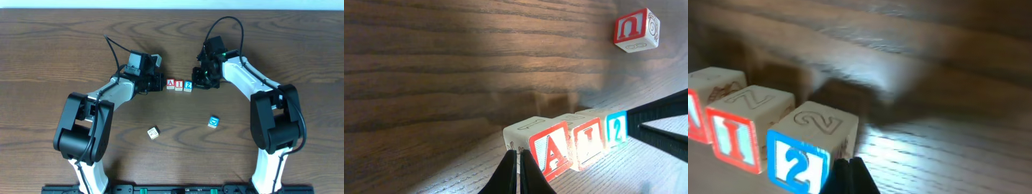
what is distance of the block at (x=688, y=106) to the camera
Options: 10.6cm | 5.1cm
10.6cm
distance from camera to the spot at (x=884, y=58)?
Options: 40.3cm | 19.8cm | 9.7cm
9.7cm
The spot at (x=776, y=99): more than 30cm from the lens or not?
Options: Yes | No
No
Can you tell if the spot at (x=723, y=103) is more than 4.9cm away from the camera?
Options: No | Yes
Yes
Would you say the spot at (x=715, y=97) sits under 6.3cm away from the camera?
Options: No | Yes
No
